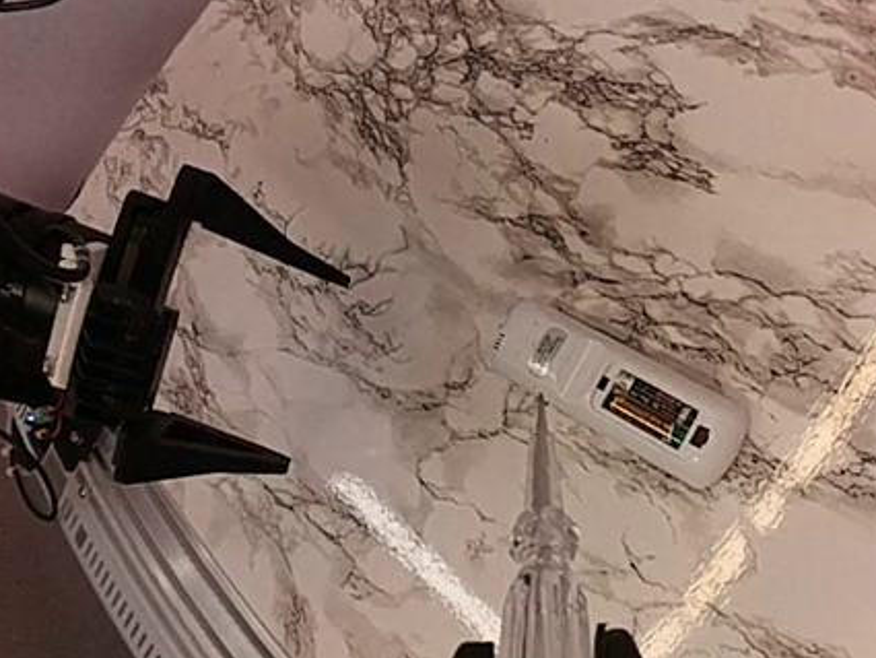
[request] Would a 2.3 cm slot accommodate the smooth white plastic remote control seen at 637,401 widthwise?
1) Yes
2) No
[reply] 2
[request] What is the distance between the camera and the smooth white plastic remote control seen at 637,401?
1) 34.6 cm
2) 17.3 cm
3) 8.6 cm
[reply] 1
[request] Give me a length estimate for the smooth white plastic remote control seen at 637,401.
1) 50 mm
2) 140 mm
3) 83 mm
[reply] 2
